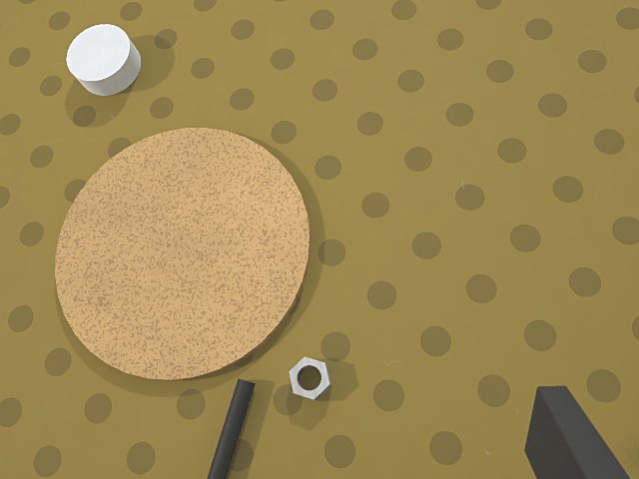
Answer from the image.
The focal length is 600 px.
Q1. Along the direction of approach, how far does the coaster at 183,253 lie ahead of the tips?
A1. 12.0cm.

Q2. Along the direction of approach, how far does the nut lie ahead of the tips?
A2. 8.2cm.

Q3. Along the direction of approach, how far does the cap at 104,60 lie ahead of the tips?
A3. 17.9cm.

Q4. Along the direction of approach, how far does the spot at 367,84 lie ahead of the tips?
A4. 16.3cm.

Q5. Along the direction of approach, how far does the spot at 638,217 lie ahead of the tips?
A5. 10.8cm.

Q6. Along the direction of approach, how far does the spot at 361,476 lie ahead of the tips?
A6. 5.9cm.

